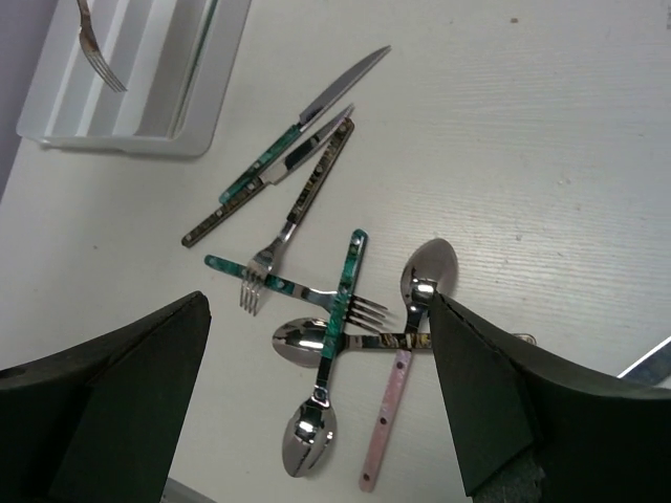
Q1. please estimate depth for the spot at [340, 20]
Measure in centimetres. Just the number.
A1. 43.6

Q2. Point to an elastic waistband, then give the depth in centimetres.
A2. Not found

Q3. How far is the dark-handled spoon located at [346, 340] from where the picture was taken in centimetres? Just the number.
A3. 35.3

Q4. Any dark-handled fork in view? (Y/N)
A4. Y

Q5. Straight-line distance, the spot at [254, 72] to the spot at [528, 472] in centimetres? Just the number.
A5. 48.7

